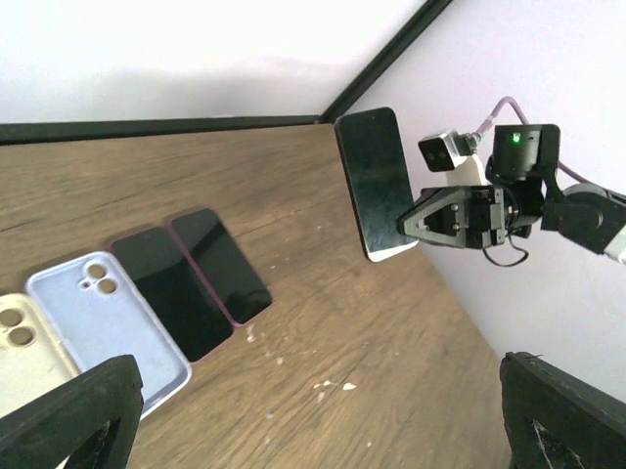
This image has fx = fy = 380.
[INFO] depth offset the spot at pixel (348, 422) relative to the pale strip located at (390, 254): 7 cm
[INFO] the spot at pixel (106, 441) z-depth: 8 cm
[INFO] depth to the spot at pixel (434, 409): 57 cm
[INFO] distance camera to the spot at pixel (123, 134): 49 cm
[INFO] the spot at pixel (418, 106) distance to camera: 81 cm
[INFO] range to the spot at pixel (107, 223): 39 cm
